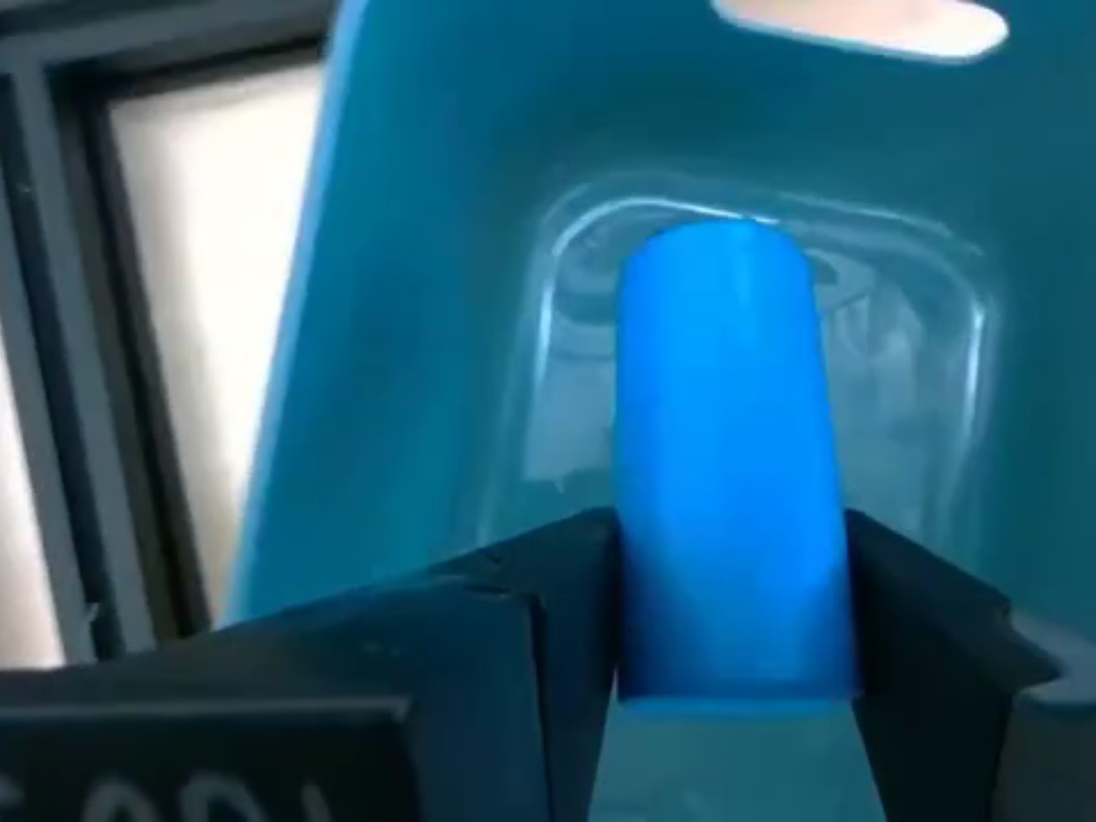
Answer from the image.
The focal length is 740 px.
<question>Please estimate the real-world length of the cylinder, taking its longest visible dimension. (in meters) Round it.</question>
<answer>About 0.06 meters.</answer>
<question>Find the true width of the cylinder. (in meters) Round it.</question>
<answer>About 0.03 meters.</answer>
<question>So how far away from us is the cylinder in this picture in meters? Round it.</question>
<answer>About 0.09 meters.</answer>
